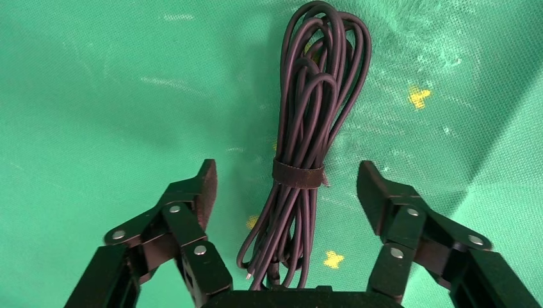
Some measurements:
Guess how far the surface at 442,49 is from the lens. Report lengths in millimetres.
146 millimetres
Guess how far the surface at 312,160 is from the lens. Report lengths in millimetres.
150 millimetres
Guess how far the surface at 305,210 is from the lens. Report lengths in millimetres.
159 millimetres
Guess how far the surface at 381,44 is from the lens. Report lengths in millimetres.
150 millimetres
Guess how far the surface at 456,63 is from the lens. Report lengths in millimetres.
147 millimetres
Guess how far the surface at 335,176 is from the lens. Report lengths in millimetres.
185 millimetres
